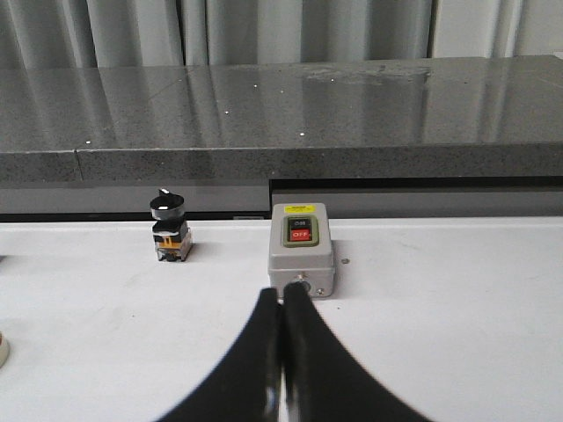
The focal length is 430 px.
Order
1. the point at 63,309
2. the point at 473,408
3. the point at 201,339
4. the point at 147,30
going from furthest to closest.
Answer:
the point at 147,30, the point at 63,309, the point at 201,339, the point at 473,408

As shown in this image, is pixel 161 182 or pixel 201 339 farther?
pixel 161 182

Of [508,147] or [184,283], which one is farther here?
[508,147]

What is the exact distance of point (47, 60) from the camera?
111.7 centimetres

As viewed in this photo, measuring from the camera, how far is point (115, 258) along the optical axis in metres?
0.473

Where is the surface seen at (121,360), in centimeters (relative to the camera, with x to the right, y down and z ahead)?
(-12.2, 12.5, 34.0)

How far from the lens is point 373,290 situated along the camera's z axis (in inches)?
15.95

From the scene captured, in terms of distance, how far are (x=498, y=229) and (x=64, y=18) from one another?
106.9 centimetres

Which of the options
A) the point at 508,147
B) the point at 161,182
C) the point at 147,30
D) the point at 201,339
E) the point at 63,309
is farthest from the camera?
the point at 147,30

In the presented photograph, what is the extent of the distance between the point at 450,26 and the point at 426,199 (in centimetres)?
66.6

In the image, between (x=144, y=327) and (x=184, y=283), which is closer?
(x=144, y=327)

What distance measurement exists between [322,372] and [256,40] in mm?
1109

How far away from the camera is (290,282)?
0.388 m

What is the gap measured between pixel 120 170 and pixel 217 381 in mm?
478

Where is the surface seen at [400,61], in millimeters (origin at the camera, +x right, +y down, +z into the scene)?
(282, -321, 1007)

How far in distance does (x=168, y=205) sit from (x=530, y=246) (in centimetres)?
38.1

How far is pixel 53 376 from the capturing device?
329mm

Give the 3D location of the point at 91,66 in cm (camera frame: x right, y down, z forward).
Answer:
(-47.7, -34.2, 111.1)

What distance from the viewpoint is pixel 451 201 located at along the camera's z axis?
52.0 cm

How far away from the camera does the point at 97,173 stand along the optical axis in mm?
514

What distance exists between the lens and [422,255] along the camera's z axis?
17.90 inches

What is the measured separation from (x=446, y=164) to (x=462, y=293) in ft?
0.502

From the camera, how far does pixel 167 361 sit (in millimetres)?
338
